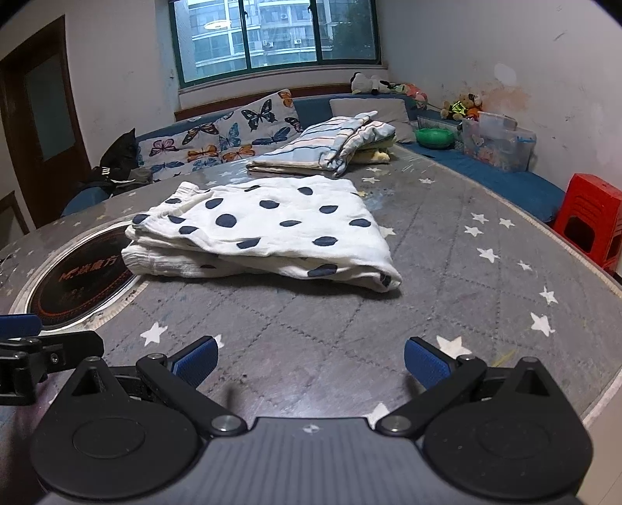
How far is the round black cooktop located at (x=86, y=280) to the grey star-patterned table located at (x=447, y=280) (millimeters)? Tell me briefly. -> roughly 415 mm
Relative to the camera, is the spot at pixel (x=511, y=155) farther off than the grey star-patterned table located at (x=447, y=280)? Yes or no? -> Yes
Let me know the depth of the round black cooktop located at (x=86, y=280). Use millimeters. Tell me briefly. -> Around 294 mm.
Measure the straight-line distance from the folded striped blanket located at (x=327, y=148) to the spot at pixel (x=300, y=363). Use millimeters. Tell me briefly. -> Roughly 376 mm.
